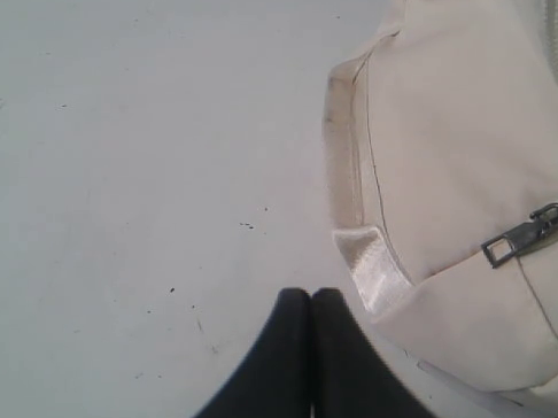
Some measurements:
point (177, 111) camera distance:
15.9 inches
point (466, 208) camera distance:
9.1 inches
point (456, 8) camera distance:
10.5 inches
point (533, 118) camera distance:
8.5 inches
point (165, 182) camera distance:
13.8 inches
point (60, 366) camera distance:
10.6 inches
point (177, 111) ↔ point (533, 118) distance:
10.1 inches
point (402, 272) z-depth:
9.4 inches
